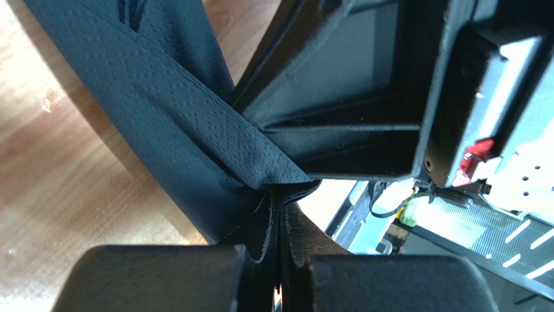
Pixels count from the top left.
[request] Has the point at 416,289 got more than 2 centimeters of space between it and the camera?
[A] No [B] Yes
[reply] [B]
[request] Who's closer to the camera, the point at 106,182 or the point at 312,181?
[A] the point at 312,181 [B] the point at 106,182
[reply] [B]
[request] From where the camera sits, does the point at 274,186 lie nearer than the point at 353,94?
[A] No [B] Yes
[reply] [A]
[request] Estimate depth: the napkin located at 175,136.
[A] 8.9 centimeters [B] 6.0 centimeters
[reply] [A]
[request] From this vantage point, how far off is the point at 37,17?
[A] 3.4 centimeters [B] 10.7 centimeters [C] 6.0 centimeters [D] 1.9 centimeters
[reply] [C]
